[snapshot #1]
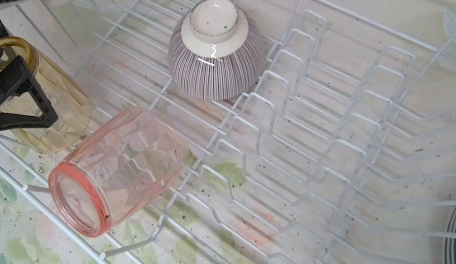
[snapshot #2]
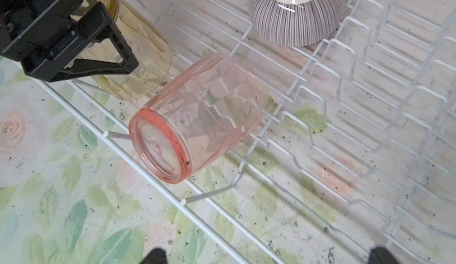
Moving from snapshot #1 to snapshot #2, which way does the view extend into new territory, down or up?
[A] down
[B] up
A
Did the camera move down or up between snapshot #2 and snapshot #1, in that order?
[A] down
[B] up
B
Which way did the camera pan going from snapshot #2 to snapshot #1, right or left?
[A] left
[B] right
B
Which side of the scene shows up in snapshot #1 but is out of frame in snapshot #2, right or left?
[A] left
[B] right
B
